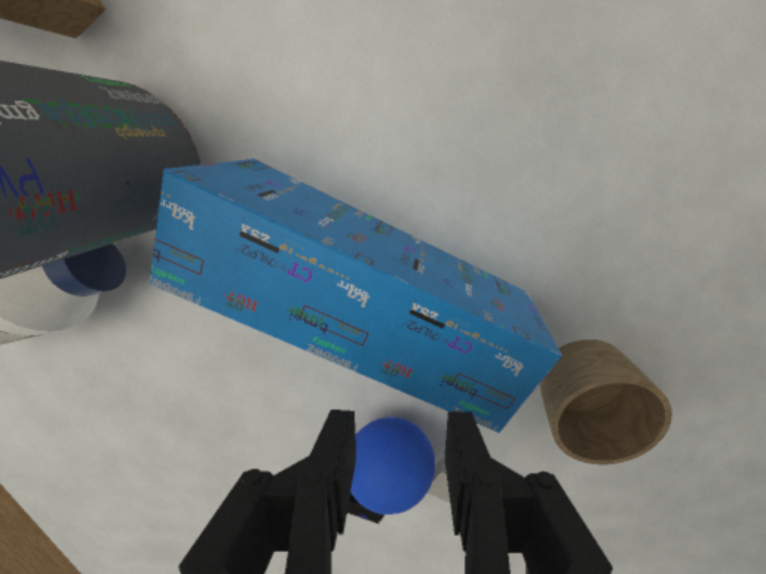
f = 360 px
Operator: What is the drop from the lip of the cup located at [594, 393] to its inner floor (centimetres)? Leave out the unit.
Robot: 3.7
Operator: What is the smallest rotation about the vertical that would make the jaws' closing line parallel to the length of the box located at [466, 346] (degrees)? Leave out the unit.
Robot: 24
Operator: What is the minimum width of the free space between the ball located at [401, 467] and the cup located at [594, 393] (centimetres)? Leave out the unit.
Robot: 7.1
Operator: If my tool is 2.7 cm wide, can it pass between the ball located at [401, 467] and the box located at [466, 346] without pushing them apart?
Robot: Yep.
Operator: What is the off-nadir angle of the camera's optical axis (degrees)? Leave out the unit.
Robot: 23
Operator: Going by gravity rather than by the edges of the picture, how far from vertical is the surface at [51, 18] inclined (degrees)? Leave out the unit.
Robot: 0
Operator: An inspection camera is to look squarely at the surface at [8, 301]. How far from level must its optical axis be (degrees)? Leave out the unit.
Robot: 54
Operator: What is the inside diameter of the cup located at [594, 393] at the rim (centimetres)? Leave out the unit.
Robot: 5.1
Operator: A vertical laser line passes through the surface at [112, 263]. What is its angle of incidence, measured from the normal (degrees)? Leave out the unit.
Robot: 90
